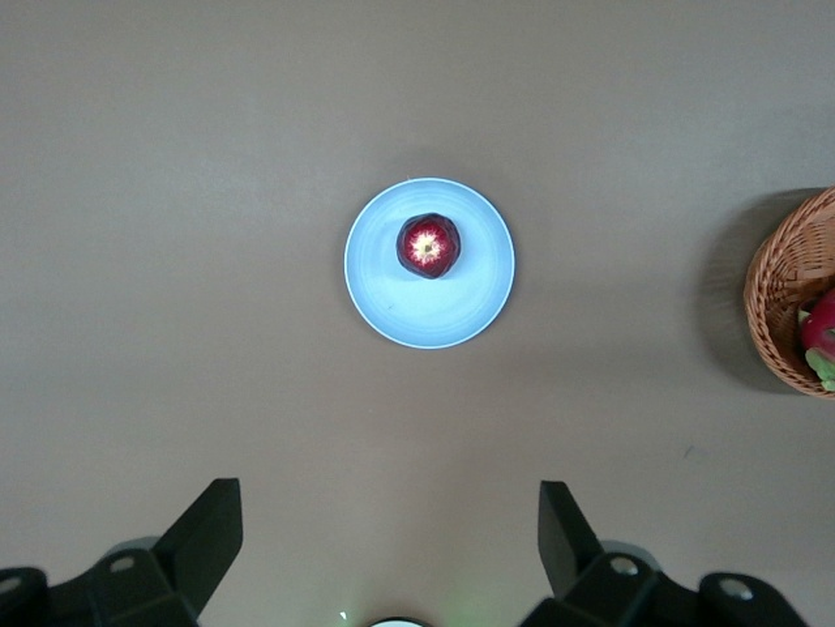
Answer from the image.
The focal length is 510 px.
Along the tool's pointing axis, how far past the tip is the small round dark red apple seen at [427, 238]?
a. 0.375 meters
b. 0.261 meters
a

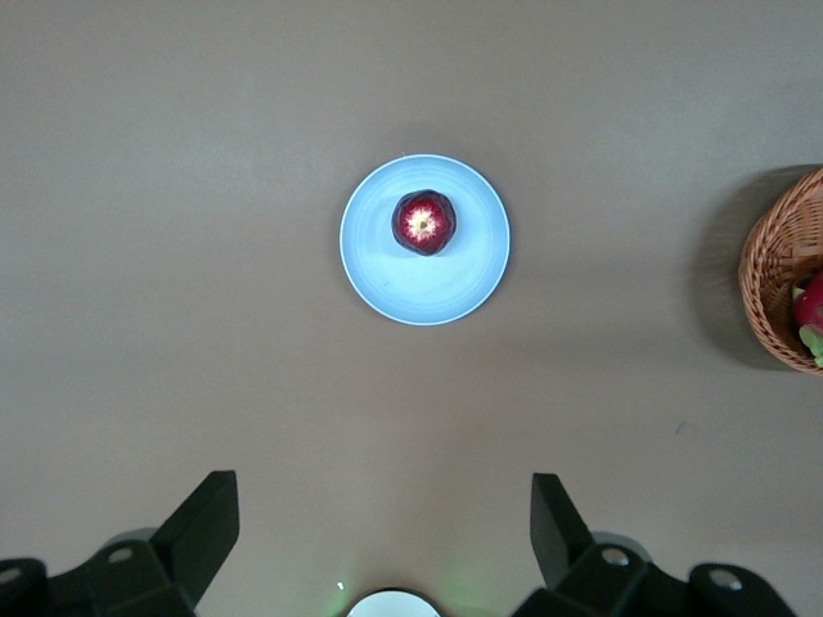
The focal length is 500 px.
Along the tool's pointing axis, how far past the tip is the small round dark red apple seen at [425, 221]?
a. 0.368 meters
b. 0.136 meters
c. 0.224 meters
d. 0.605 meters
a

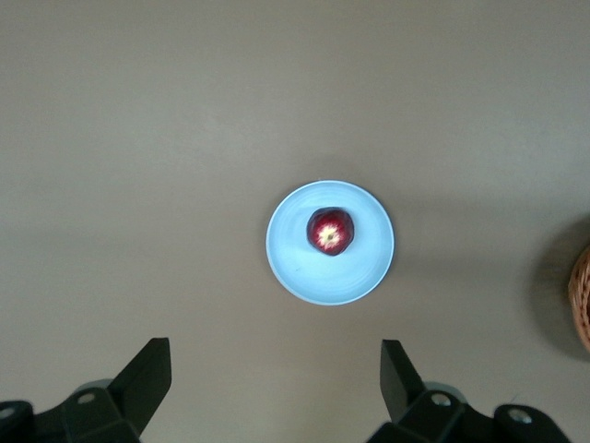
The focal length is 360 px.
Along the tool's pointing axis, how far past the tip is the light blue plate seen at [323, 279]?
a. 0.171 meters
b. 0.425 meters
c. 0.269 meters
b

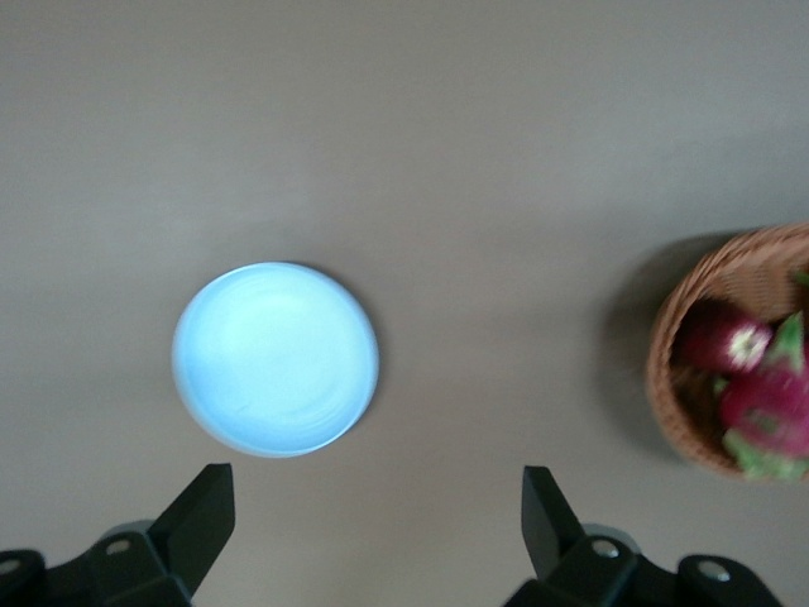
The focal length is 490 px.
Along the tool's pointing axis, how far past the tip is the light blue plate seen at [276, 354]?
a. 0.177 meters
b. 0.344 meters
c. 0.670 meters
b

